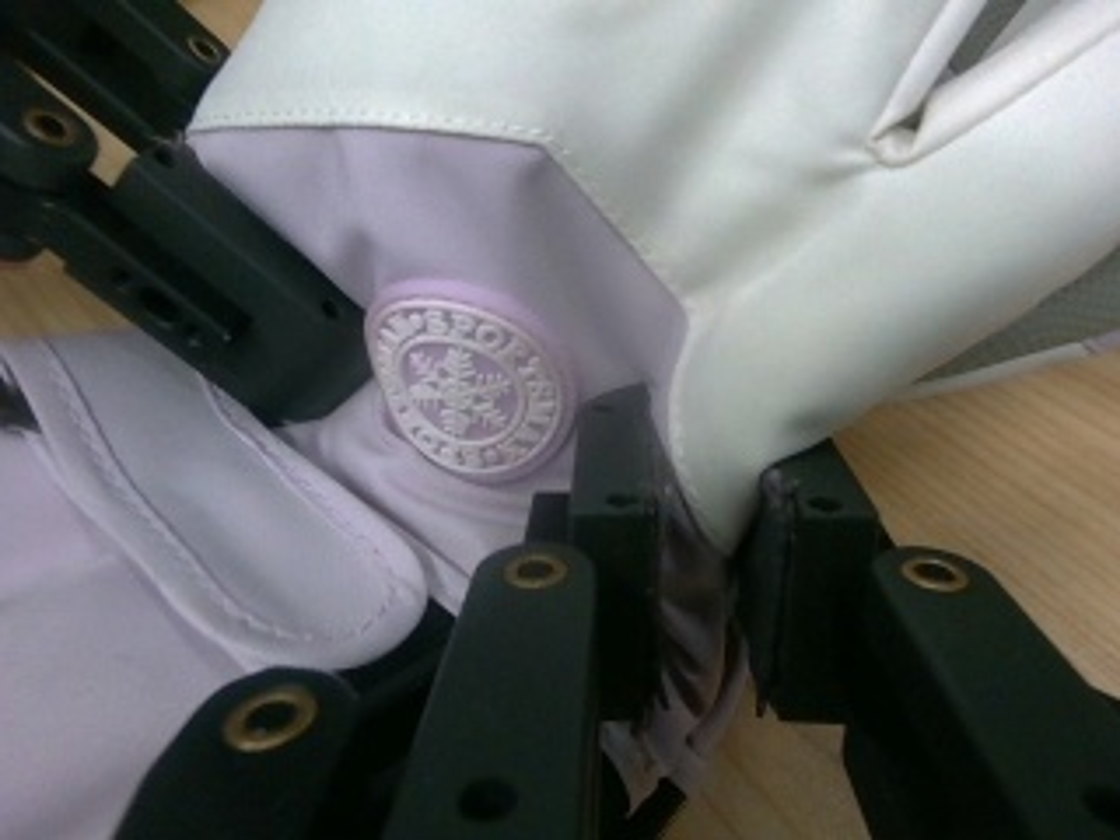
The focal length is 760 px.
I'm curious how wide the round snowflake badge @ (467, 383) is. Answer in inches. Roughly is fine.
~1 in
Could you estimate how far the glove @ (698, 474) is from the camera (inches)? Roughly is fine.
~3 in
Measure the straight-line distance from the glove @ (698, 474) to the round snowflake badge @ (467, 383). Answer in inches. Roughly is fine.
~1 in
